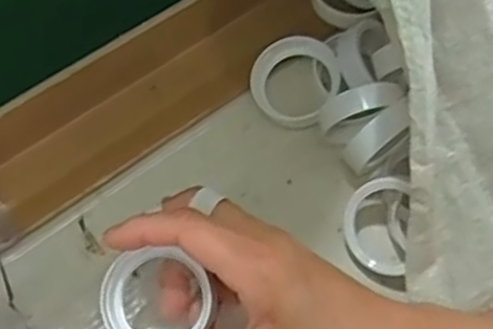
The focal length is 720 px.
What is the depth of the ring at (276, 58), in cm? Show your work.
Edges: (295, 35), (295, 129)
Physical size ≈ 5.6 cm
Size in the image = 129 - 35 = 94 px
Depth = focal length · physical size / size in the image = 720 · 5.6 / 94 = 42.9 cm
